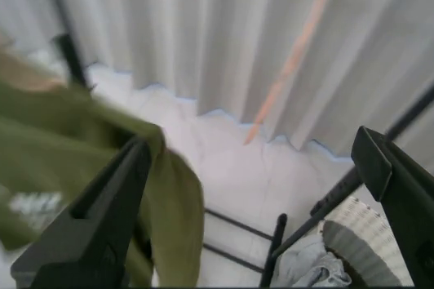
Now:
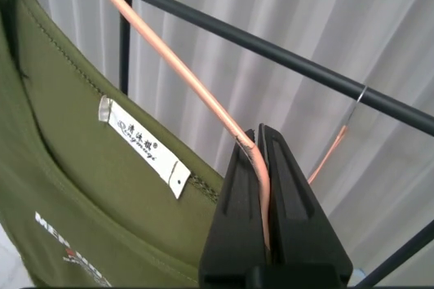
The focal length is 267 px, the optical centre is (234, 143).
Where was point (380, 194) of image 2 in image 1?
[378, 74]
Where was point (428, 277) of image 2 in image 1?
[425, 150]
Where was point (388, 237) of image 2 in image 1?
[386, 118]
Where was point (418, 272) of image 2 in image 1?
[415, 147]
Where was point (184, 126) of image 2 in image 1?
[155, 37]
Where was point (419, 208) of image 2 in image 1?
[420, 82]
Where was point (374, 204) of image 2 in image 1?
[371, 86]
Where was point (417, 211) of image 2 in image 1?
[417, 85]
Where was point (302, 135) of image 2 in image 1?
[287, 19]
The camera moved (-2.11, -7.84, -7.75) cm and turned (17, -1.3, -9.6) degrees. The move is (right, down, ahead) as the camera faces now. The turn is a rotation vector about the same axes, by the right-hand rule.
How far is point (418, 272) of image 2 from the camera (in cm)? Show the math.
In image 1: (415, 147)
Lens distortion: small
With the camera's turn undone = (415, 147) rotated by (-17, 1.3, 9.6) degrees = (427, 264)
Shift in x = 427 - 418 = 9 px, too small to triangulate
Estimated depth ~ 118.2 cm
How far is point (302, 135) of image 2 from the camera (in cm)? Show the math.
In image 1: (287, 19)
Lens distortion: small
With the camera's turn undone = (287, 19) rotated by (-17, 1.3, 9.6) degrees = (301, 115)
Shift in y = 115 - 135 = -20 px
Pixels from centre = 115 - 143 = -28 px
Depth = (focal length * move down - pixels from centre * move ahead) / shift = (267 * (-7.84) - (-28) * (-7.75)) / (-20) = (-2093.28 - 217) / (-20) = -2310.28 / (-20) = 115.5 cm
